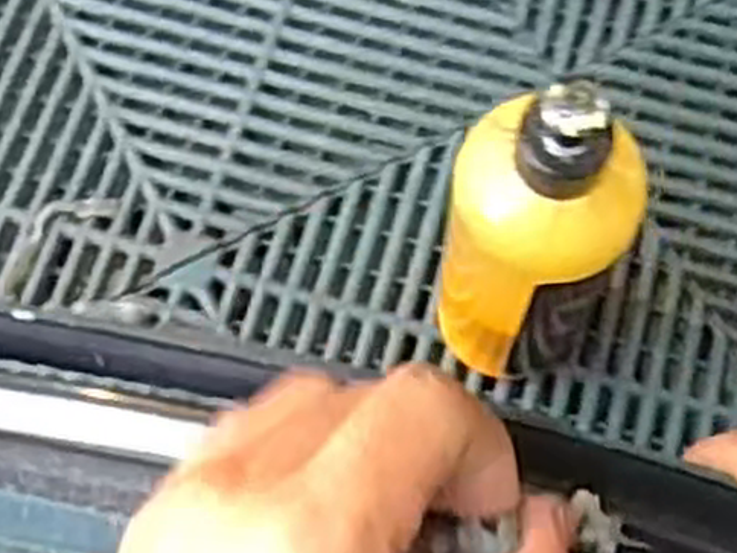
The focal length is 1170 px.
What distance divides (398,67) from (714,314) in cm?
19.4

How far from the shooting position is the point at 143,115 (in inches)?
22.32

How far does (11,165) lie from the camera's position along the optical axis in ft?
1.829

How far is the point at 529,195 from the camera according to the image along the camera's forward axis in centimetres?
36.6

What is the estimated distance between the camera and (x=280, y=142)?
0.564 m

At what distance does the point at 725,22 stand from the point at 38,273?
14.02 inches

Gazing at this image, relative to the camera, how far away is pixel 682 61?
574mm

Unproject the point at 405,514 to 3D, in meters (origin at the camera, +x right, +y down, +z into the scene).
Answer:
(0.008, 0.045, 0.227)

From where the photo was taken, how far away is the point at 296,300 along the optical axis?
1.767 ft

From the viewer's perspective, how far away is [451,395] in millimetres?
239

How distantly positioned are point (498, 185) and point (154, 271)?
22.2 centimetres

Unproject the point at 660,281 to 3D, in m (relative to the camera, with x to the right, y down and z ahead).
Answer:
(0.137, 0.002, 0.536)

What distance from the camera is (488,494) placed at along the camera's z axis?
0.258m

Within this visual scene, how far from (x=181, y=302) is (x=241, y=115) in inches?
3.85

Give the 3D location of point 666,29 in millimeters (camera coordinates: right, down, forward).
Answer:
(152, -126, 580)

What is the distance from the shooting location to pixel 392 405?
0.767 feet
